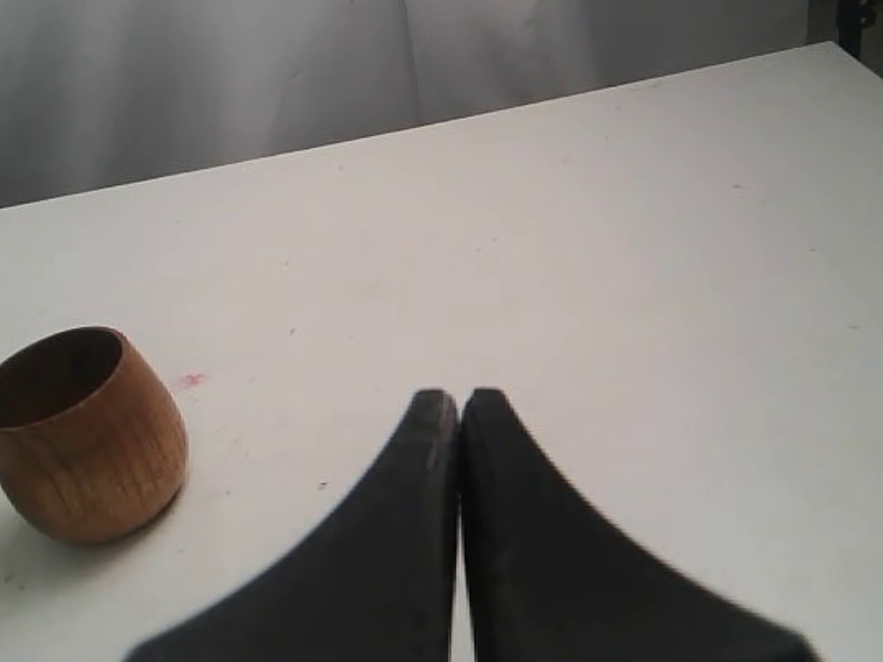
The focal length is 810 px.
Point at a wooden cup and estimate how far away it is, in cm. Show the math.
Pixel: (81, 436)
Edges: (33, 345), (136, 530)
Span in the image = √((136 − 33)² + (530 − 345)²) = 212 px
Physical span ≈ 9.4 cm
Depth = focal length × physical span / span in the image = 810 × 9.4 / 212 = 35.9 cm
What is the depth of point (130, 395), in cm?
34.2
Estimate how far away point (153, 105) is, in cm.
90.4
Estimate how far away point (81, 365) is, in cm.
37.4
